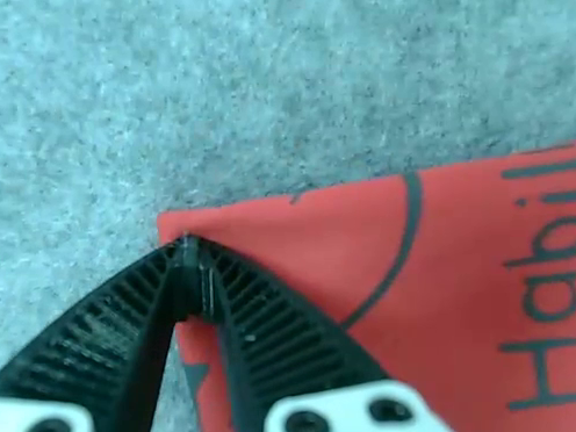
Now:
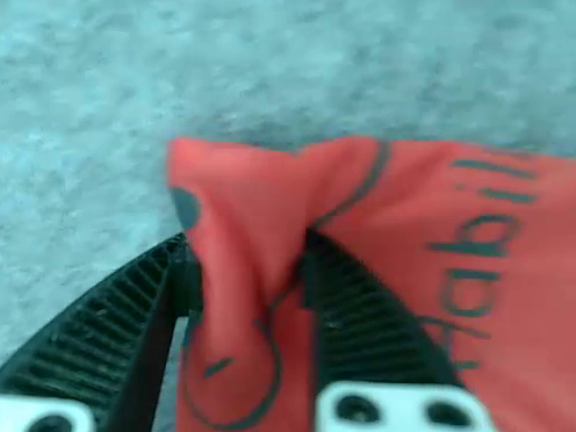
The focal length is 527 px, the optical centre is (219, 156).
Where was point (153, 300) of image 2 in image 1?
on the gripper
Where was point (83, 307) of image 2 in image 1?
on the gripper
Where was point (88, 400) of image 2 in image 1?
on the gripper
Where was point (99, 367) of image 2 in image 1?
on the gripper
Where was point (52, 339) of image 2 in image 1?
on the gripper
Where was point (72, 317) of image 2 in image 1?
on the gripper
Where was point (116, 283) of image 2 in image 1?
on the gripper
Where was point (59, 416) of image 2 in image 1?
on the gripper
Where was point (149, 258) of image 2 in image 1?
on the gripper
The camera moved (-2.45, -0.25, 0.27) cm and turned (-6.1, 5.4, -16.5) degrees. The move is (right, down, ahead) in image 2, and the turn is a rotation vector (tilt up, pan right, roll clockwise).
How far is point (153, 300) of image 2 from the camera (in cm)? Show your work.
In image 1: it moves with the camera, so can't triangulate
Depth ≈ 10.3 cm
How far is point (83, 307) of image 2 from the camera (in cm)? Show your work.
In image 1: it moves with the camera, so can't triangulate
Depth ≈ 9.7 cm
